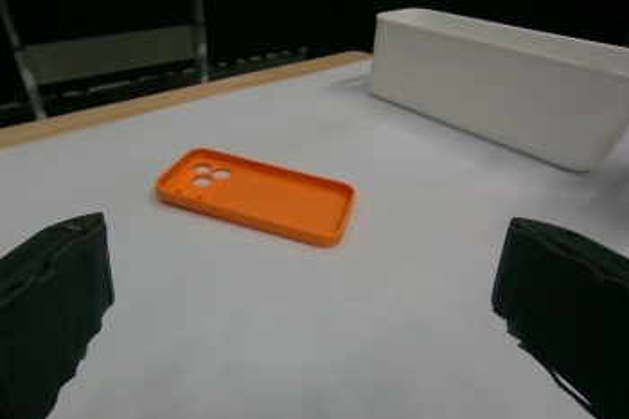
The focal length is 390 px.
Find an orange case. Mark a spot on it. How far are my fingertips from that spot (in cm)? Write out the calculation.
Where the fingertips would meet: pixel (300, 222), depth: about 11.2 cm
Orange case: pixel (293, 204), depth: about 31.8 cm
Forward = object depth - fingertip depth = 31.8 - 11.2 = 20.6 cm
Right of the fingertips: about 1.3 cm
Down from the fingertips: about -1.2 cm
Distance = sqrt(forward^2 + right^2 + down^2) = sqrt(20.6^2 + 1.3^2 + (-1.2)^2) = 20.7 cm
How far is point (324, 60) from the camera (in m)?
0.69
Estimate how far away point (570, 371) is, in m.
0.07
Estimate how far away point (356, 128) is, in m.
0.43
